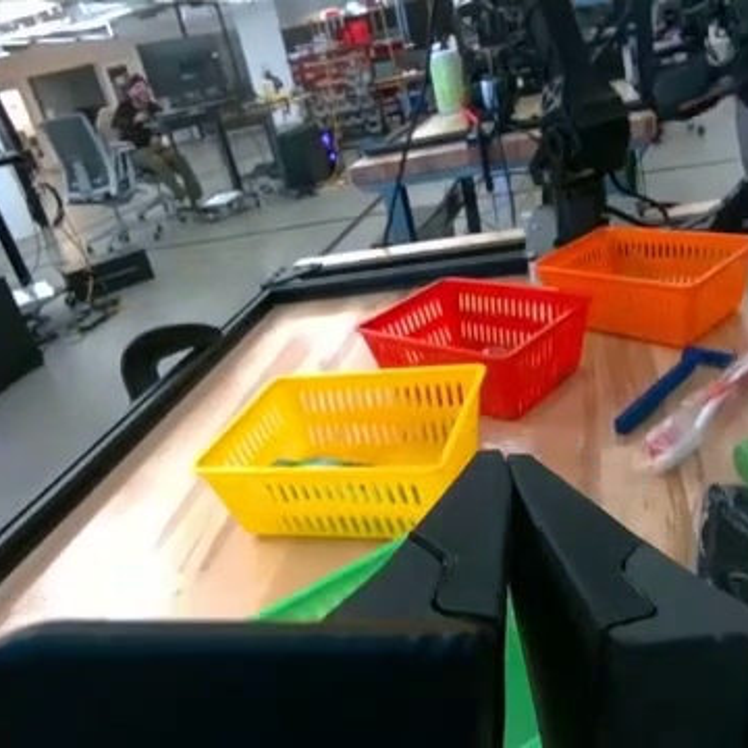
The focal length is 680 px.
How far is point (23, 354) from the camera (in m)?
3.063
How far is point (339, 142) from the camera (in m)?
4.332
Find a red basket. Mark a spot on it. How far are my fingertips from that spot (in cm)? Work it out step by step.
Where the fingertips would meet: pixel (509, 497), depth ≈ 11.0 cm
Red basket: pixel (505, 325), depth ≈ 54.7 cm
Forward = object depth - fingertip depth = 54.7 - 11.0 = 43.7 cm
Right of the fingertips ≈ 3.8 cm
Down from the fingertips ≈ -6.3 cm
Straight-line distance = sqrt(forward^2 + right^2 + down^2) = sqrt(43.7^2 + 3.8^2 + (-6.3)^2) = 44.3 cm
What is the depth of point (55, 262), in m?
3.624
